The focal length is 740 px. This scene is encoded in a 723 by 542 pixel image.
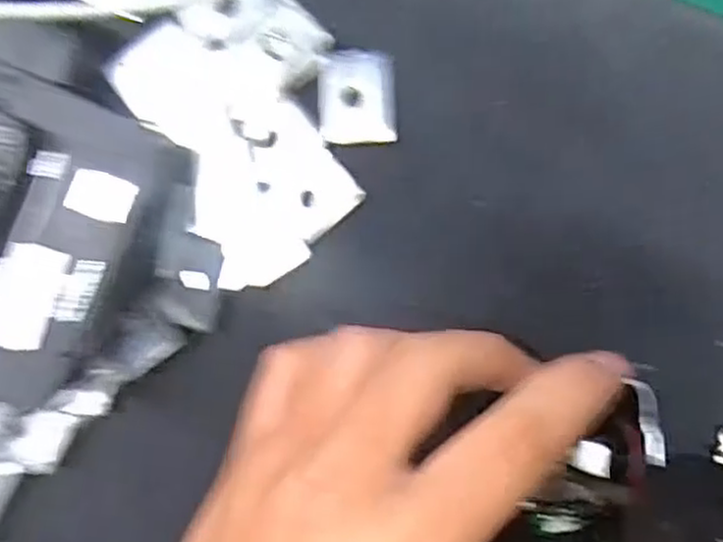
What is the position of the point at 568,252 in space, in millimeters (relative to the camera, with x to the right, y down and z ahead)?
(66, -6, 238)

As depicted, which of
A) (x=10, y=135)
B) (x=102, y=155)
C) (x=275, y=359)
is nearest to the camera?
(x=10, y=135)

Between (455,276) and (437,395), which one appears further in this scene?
(455,276)

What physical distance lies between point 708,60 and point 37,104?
0.640 feet

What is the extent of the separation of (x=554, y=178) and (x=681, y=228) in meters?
0.04

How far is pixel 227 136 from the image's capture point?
22.7cm

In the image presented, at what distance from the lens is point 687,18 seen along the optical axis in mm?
230

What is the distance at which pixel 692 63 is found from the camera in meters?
0.23

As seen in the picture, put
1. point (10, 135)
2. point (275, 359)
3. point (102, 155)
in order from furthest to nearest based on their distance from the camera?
point (275, 359)
point (102, 155)
point (10, 135)

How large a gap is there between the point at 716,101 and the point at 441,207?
0.09 metres

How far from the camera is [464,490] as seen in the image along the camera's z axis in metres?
0.18

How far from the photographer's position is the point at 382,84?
23.2 cm

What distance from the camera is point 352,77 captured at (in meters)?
0.23

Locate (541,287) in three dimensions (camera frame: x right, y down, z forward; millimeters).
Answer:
(57, 5, 237)

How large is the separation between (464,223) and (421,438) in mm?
76

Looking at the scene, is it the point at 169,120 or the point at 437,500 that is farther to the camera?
the point at 169,120

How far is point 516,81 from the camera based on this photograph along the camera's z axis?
234mm

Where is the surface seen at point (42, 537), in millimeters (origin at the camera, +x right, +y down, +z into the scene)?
(-105, 88, 245)

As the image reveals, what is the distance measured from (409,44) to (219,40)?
0.06 meters

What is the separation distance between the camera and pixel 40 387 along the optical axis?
7.18 inches

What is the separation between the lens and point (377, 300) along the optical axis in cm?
23.3

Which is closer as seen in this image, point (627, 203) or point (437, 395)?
point (437, 395)

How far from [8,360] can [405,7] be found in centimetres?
15.4
